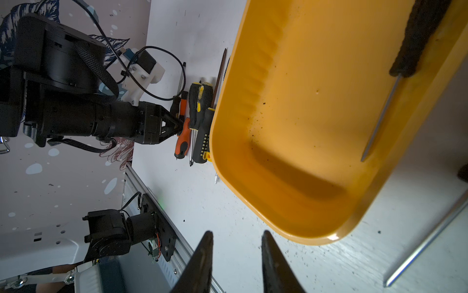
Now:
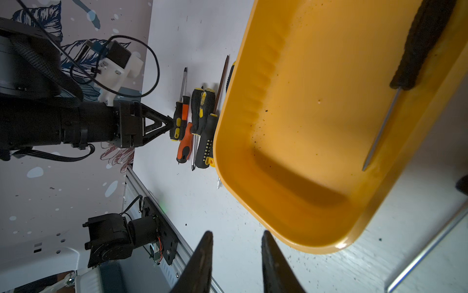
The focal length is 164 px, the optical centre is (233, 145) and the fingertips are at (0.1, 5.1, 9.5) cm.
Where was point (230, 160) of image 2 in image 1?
[227, 154]
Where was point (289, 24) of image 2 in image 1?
[287, 14]
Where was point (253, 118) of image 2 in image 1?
[250, 111]
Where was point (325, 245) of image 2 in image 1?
[321, 236]
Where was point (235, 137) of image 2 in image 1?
[231, 130]
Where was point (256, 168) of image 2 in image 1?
[253, 162]
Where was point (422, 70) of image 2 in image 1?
[422, 56]
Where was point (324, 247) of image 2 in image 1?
[321, 238]
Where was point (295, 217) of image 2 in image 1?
[292, 209]
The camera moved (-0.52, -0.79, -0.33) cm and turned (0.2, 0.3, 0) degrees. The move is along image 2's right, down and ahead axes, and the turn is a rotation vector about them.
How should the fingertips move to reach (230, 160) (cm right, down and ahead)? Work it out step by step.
Same point in image 1: (227, 154)
Lens distortion: small
Without the rotation = (227, 154) rotated by (-0.2, -0.3, 0) degrees = (226, 155)
Parallax in y = 155 - 160 = -5 px, too small to triangulate
Depth: about 20.6 cm
Right of the camera = (x - centre x) * depth / focal length = (230 - 233) * 20.6 / 164 = -0.4 cm
Down from the camera = (y - centre y) * depth / focal length = (160 - 145) * 20.6 / 164 = 1.9 cm
From the fingertips = (right, down, depth) - fingertips = (-0.4, 1.9, 20.6) - (0.1, 5.1, 9.5) = (-0.5, -3.2, 11.1) cm
If I closed now, would that point be between the fingertips? no
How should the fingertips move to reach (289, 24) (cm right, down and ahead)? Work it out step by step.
Same point in image 1: (287, 14)
Lens distortion: small
Without the rotation = (287, 14) rotated by (-0.2, -0.3, 0) degrees = (286, 15)
Parallax in y = 15 - 24 = -9 px, too small to triangulate
Depth: about 19.4 cm
Right of the camera: about 6.6 cm
Down from the camera: about -13.3 cm
From the fingertips = (right, down, depth) - fingertips = (6.6, -13.3, 19.4) - (0.1, 5.1, 9.5) = (6.5, -18.4, 9.9) cm
If I closed now, would that point be between the fingertips? no
